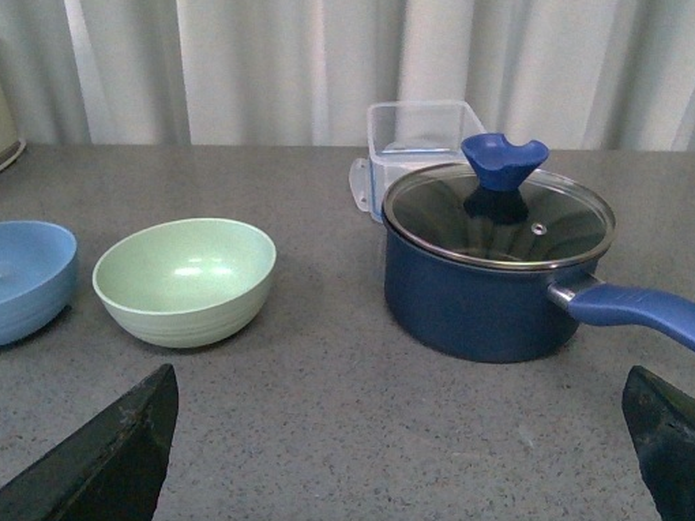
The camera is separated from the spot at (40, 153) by 76.5 centimetres.
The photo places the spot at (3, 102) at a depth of 71.2 centimetres.
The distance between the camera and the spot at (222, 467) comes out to 31.7 centimetres.
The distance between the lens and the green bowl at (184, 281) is 46.1 centimetres.
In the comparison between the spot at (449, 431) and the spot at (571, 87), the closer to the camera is the spot at (449, 431).
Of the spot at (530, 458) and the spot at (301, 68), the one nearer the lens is the spot at (530, 458).
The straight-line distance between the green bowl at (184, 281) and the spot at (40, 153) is 45.9 centimetres.
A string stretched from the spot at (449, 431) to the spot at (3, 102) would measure 71.5 centimetres.
